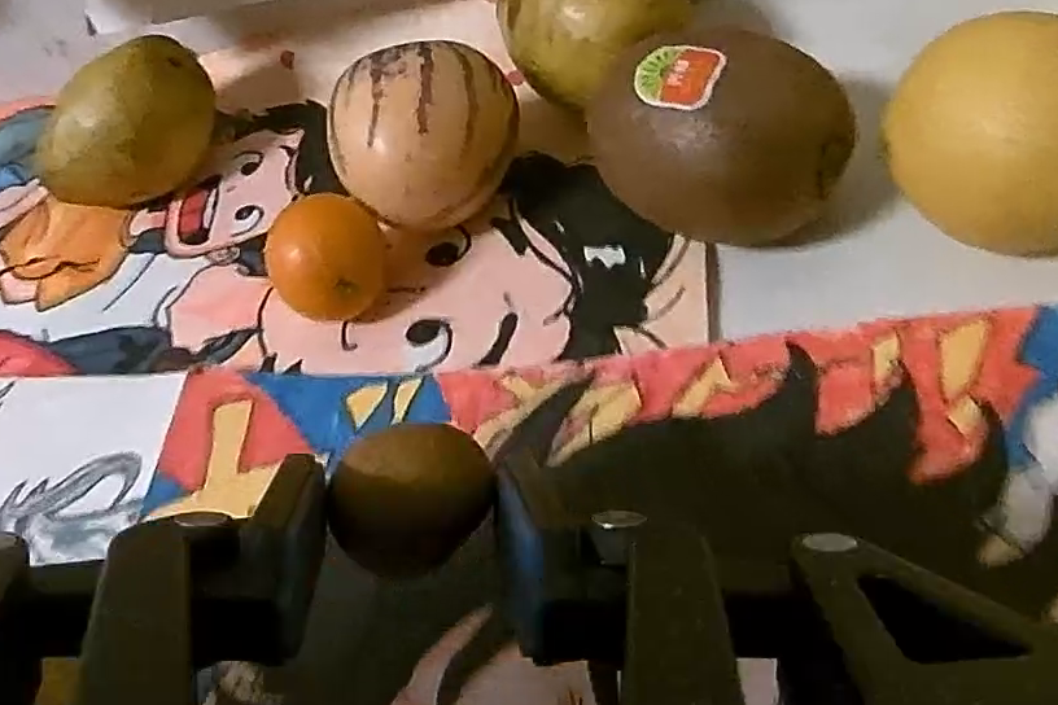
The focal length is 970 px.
Which object is smaller, the kiwi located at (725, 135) or the orange fruit located at (322, 252), in terms of real physical size?
(1) the orange fruit
(2) the kiwi
Answer: (1) the orange fruit
From where the camera sits, is the lemon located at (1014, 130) closer or farther than the orange fruit located at (322, 252)?
(1) closer
(2) farther
Answer: (1) closer
Which horizontal direction does the orange fruit located at (322, 252) take toward the lemon in this image, right or left?
(1) right
(2) left
Answer: (1) right
Across the image, toward the lemon, which way does the kiwi need to go? Left or right?
(1) left
(2) right
Answer: (2) right
